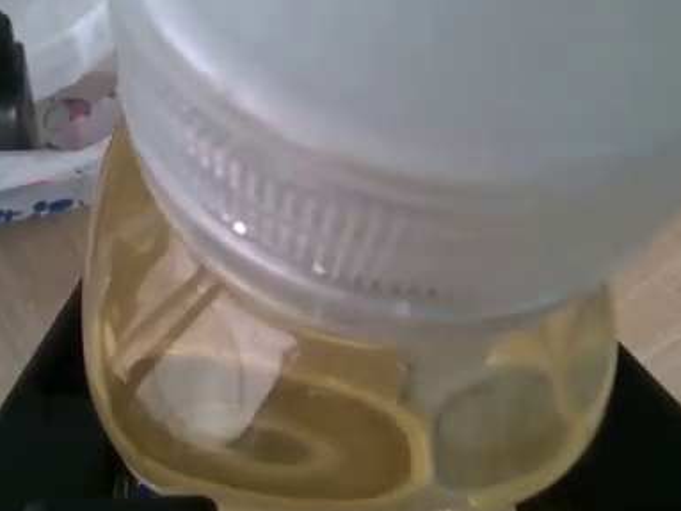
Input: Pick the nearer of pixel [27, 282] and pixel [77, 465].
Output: Pixel [77, 465]
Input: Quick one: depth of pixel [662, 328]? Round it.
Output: Approx. 38 centimeters
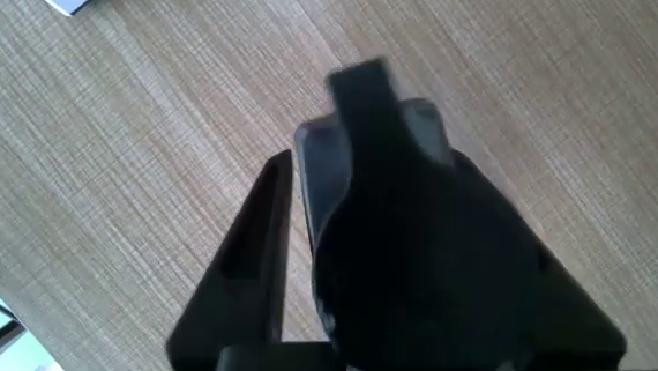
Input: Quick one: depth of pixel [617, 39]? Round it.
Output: Approx. 18 centimeters
